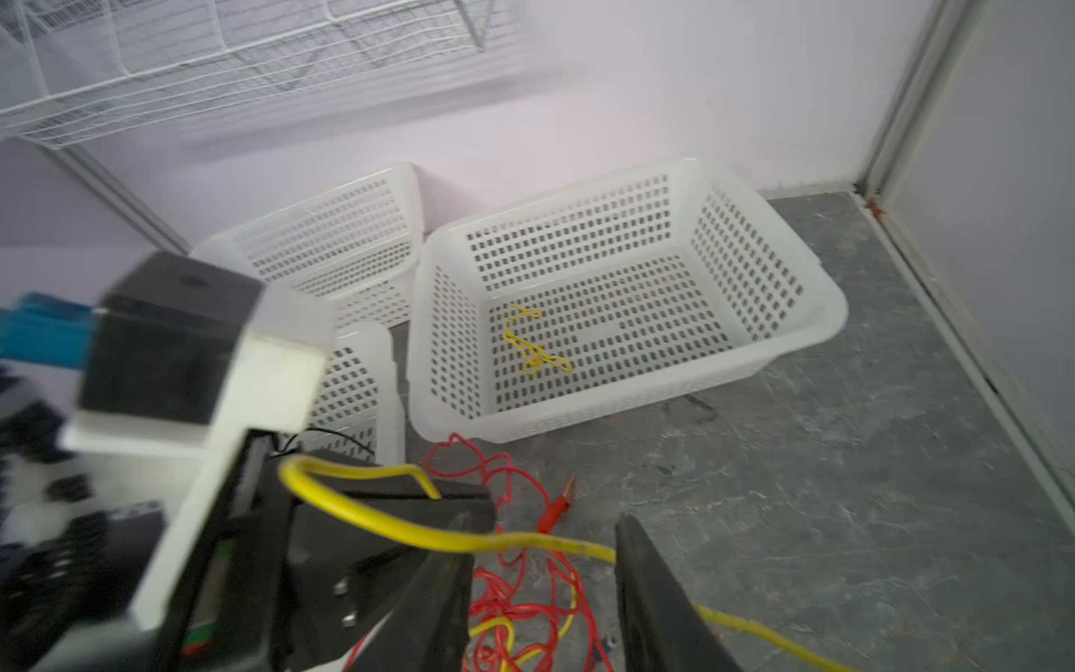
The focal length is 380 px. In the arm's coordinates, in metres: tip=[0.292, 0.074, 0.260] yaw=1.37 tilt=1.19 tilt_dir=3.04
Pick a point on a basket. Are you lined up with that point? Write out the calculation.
Basket: pixel (677, 285)
Spot straight below the gripper: (619, 626)
Gap right in the picture: about 0.111 m
Gap up in the picture: about 0.300 m
Picture right, in the arm's axes = (cos(yaw), sin(yaw)) = (cos(1.37), sin(1.37)) = (0.199, 0.980)
Picture up, in the arm's axes = (-sin(yaw), cos(yaw)) = (-0.980, 0.199)
Move = gap right * picture right + gap up * picture up = 0.111 * (0.199, 0.980) + 0.300 * (-0.980, 0.199) = (-0.272, 0.168) m
New position = tip + move = (0.292, 0.074) + (-0.272, 0.168) = (0.020, 0.242) m
Distance to move = sqrt((-0.272)^2 + 0.168^2) = 0.320 m
Lined up (within 0.02 m)? 0.320 >= 0.02, so no
